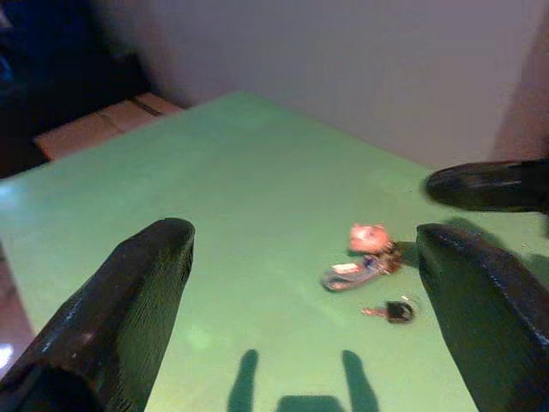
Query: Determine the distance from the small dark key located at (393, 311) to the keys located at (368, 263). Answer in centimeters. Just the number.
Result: 5.3
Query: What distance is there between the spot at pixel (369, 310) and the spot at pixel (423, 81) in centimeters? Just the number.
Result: 27.0
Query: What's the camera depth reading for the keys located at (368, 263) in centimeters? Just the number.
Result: 33.7
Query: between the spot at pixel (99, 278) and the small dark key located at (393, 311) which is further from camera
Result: small dark key located at (393, 311)
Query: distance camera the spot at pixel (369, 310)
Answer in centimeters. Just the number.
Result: 30.8
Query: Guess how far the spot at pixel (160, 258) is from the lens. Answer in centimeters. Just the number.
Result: 7.5
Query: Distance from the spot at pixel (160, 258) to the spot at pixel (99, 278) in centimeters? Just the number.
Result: 1.3
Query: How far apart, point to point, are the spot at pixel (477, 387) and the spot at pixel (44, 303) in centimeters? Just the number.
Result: 37.9
